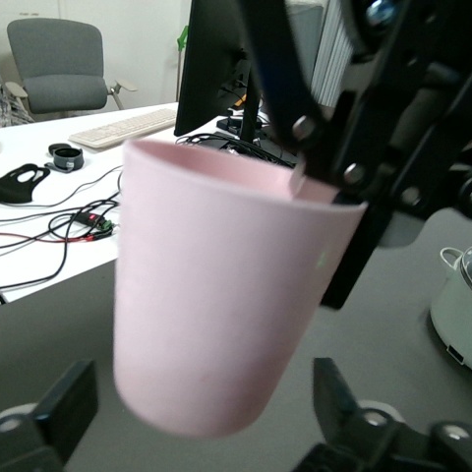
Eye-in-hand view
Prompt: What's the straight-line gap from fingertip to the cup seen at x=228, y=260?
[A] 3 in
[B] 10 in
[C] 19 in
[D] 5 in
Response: [A] 3 in

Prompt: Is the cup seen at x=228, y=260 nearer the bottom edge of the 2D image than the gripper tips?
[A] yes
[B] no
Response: [B] no

